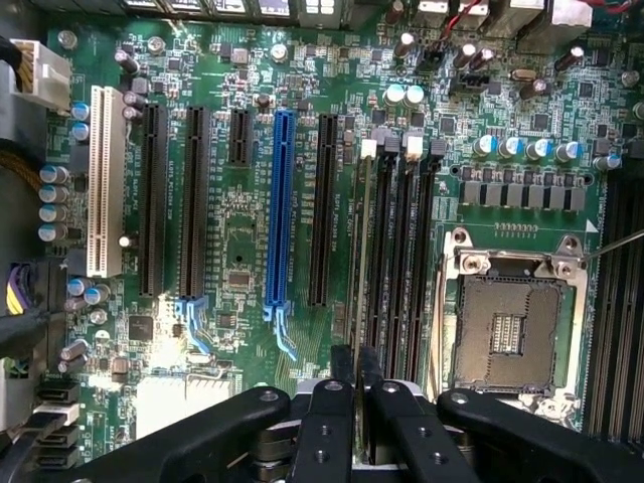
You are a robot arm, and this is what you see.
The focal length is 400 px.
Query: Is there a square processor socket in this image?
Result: yes
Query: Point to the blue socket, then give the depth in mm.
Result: (x=283, y=210), 182 millimetres
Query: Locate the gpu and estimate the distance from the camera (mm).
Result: gpu not found
